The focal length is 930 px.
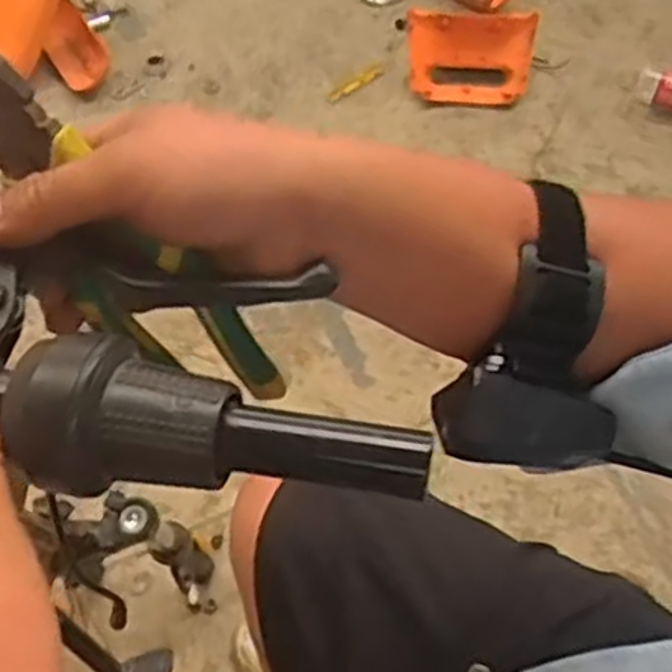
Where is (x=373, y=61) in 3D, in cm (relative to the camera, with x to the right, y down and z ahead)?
(7.7, -56.1, 185.1)

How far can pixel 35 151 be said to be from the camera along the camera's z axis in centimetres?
34.8

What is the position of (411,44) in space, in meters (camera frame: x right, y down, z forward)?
(0.147, -0.570, 1.770)

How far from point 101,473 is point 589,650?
1.177 feet

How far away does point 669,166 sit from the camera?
164.8 cm

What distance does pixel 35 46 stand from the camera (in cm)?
182.0

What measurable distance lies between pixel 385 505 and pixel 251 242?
295 millimetres

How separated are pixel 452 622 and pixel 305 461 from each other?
0.299 metres

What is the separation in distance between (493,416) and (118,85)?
5.270 feet

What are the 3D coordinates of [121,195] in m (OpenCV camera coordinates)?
(-0.076, -0.050, 0.326)

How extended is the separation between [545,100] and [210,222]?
1525mm

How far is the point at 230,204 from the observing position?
332mm

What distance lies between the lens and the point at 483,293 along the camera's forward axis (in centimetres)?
36.9

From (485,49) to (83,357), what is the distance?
161.0cm

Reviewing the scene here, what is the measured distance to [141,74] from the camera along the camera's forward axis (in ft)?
6.044

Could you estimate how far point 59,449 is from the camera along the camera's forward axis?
0.295 m

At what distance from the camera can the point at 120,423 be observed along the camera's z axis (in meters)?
0.293

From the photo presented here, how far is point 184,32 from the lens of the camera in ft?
6.196
